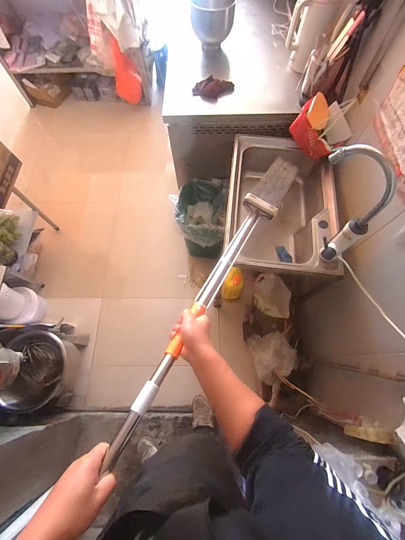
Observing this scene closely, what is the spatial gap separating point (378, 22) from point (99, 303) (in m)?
1.86

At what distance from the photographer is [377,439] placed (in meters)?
0.71

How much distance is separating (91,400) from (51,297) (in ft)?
2.42

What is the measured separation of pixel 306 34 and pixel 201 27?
1.685ft

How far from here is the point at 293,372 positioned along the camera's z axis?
1.34 metres

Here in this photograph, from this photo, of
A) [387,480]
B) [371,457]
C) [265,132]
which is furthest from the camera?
[265,132]

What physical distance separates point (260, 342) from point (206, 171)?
1.07m

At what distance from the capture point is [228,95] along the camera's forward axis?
1.12 m

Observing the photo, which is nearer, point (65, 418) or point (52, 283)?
point (65, 418)

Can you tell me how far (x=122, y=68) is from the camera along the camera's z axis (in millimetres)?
1948

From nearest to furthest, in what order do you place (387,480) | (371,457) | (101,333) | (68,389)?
1. (387,480)
2. (371,457)
3. (68,389)
4. (101,333)

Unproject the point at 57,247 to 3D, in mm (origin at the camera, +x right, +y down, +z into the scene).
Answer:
(-1058, -161, 1726)

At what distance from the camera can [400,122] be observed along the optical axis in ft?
2.41

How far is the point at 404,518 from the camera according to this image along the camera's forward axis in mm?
637

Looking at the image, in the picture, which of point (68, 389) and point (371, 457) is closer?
point (371, 457)

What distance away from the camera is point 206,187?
1.45 m

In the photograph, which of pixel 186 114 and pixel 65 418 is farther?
pixel 65 418

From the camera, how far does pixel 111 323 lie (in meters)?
1.57

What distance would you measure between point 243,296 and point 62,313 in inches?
47.72

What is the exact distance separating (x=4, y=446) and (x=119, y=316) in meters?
0.83

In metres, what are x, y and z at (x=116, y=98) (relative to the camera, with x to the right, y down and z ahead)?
(-0.822, -1.631, 2.243)

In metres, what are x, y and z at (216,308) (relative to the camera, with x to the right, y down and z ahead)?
(0.091, 0.254, 1.569)

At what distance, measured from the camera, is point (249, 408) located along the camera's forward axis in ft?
1.38
